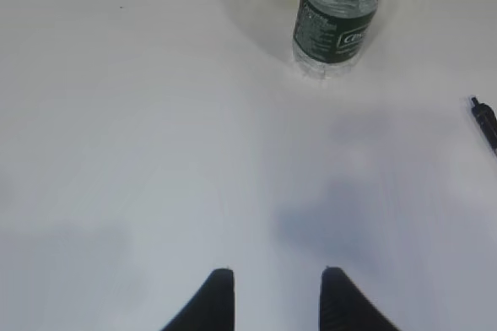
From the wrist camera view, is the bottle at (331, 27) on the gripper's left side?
Nope.
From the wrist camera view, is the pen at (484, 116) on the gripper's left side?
Nope.
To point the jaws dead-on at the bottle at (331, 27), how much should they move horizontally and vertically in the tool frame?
Right by 41 mm / up by 73 mm.
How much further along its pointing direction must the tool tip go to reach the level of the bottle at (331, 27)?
Approximately 227 mm.
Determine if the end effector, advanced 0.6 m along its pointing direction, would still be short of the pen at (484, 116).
Nope.
